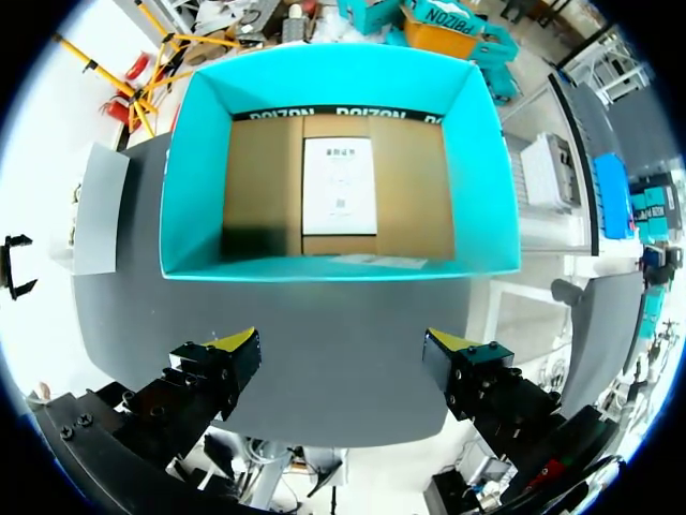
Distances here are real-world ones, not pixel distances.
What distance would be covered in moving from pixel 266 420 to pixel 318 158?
0.509 m

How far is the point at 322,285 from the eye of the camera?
350mm

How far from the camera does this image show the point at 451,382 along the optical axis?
0.263 feet

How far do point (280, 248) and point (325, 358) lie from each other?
0.647 ft

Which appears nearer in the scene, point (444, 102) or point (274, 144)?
point (444, 102)

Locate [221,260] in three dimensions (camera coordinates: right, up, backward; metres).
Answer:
(-0.196, -0.009, -0.326)

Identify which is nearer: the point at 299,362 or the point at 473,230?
the point at 473,230

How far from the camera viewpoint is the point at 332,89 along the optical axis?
0.915 feet

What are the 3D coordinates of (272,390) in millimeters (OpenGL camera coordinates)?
(-131, -251, -352)

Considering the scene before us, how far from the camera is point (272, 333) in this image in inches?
13.78

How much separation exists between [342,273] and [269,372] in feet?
0.919

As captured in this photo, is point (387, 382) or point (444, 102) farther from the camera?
point (387, 382)

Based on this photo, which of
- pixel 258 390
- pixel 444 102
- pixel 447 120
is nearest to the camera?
pixel 444 102

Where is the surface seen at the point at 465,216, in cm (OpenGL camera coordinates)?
(18.6, 5.8, -30.6)

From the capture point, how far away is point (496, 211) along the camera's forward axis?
228 mm

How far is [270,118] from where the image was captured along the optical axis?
34.1 cm

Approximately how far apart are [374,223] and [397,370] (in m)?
0.256

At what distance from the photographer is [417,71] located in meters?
0.228

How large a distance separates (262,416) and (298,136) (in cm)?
53.8

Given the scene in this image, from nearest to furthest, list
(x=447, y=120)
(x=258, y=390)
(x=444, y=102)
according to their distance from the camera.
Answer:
(x=444, y=102) < (x=447, y=120) < (x=258, y=390)

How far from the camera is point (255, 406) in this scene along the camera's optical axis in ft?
1.154

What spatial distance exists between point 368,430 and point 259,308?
329 mm

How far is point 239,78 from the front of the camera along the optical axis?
0.230 meters
